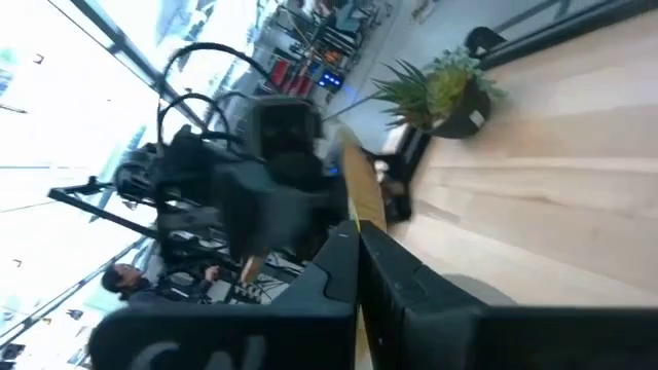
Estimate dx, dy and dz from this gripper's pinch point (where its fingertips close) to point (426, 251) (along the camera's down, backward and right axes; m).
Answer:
(0.070, -0.333, 0.119)

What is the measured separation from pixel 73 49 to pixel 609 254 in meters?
3.594

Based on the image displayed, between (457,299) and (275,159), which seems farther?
(275,159)

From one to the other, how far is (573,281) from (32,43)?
3346 mm

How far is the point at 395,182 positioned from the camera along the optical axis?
273mm

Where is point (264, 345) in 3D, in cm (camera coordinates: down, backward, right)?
(1.7, -3.6, -0.7)

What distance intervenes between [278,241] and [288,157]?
0.256 ft

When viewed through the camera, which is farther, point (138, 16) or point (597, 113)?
point (138, 16)

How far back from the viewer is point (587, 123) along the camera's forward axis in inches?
12.04

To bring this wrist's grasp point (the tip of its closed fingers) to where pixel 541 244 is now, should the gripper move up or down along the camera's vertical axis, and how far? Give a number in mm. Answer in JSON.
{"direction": "down", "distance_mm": 34}

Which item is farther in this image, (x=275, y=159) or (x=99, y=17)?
(x=99, y=17)

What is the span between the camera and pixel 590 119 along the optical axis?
0.304m

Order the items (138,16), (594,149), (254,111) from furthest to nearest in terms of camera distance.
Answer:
(138,16) > (594,149) > (254,111)

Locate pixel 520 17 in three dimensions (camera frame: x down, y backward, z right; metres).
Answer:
(-1.107, -2.208, 1.280)

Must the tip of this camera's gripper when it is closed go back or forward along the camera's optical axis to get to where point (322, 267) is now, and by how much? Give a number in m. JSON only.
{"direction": "back", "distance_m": 0.037}

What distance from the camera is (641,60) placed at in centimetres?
28.7

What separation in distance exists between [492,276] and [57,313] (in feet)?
15.030

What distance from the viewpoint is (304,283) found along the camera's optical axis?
6.6 centimetres

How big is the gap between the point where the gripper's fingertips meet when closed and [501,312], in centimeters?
7.3

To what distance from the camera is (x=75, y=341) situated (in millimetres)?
3578

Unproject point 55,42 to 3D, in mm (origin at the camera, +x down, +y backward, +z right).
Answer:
(-1092, -2557, -2101)

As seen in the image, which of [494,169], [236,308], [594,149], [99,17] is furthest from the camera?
[99,17]

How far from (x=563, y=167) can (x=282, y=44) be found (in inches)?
202.87

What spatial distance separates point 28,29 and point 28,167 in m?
1.348

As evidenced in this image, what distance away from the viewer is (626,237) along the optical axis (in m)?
0.235

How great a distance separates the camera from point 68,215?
3.701 meters

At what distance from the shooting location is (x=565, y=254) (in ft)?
0.883
